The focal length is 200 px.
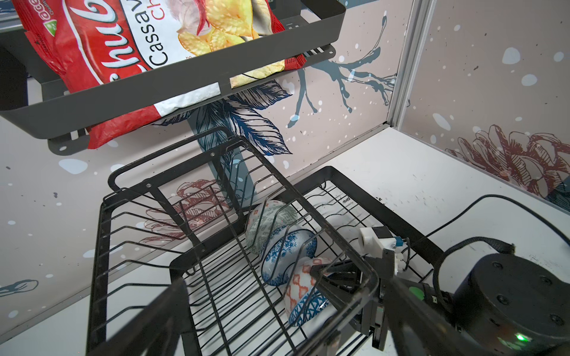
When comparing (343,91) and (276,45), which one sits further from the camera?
(343,91)

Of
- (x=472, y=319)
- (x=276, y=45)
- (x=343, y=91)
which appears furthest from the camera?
(x=343, y=91)

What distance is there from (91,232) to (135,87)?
386mm

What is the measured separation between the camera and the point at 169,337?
3.25 inches

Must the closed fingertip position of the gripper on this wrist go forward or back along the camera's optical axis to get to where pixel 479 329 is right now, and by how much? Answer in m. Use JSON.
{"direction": "forward", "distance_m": 0.072}

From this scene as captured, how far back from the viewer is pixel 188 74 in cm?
22.4

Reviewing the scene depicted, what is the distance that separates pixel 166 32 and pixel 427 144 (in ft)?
2.583

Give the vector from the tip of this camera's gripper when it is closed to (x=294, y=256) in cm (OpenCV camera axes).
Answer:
(1.9, 8.3, 25.1)

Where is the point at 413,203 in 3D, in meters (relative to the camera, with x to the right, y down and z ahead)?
(0.311, 0.068, 0.482)

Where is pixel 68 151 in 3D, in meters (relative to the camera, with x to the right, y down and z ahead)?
(-0.234, -0.022, 0.217)

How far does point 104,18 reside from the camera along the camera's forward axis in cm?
21.1

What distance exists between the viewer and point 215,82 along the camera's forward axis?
0.813 feet

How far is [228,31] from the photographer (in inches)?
9.65

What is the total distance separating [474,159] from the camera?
0.590 meters

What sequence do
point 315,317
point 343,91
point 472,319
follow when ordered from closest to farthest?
point 472,319
point 315,317
point 343,91

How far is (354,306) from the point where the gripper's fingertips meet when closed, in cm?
8.2

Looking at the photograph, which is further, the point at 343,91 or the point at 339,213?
the point at 343,91

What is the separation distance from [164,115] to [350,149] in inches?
21.33

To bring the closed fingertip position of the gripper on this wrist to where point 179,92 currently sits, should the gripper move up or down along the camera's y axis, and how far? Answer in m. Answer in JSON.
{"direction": "up", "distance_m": 0.139}

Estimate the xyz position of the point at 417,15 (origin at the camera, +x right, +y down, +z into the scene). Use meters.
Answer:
(0.365, -0.403, 0.545)

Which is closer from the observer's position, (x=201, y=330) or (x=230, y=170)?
(x=201, y=330)

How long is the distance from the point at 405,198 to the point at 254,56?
461 millimetres

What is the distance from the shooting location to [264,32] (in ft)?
0.843

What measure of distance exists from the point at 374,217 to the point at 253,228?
0.265 metres

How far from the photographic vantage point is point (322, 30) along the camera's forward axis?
277mm

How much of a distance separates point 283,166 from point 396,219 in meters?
0.329

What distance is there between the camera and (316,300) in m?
0.341
